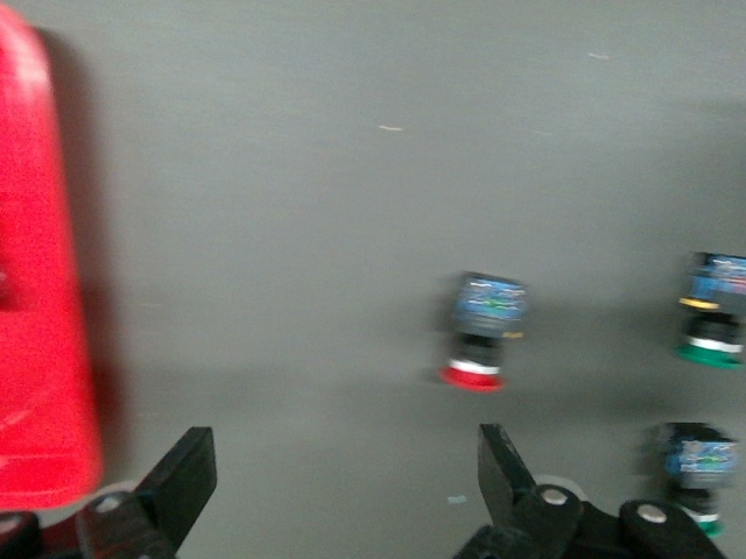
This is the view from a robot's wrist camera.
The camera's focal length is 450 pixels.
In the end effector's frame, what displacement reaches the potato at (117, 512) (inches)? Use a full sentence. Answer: This photo doesn't show any potato.
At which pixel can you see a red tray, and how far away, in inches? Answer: (41, 290), 12.4 inches
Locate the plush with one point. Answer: No plush in view, so I can't say.
